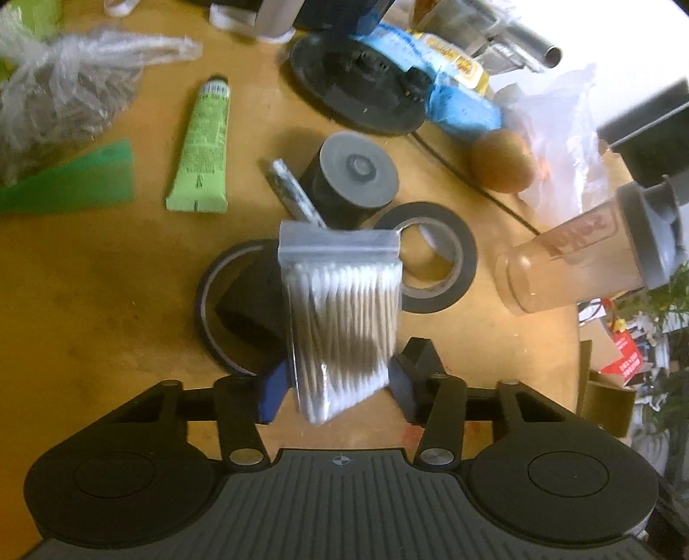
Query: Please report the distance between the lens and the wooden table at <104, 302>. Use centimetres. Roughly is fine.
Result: ~12cm
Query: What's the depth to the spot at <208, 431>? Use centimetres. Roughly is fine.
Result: ~14cm
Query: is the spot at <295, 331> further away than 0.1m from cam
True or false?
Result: true
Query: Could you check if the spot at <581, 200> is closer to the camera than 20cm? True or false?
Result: false
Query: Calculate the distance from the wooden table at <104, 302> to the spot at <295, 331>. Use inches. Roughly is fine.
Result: ~4in
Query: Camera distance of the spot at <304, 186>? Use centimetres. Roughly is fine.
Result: ~19cm
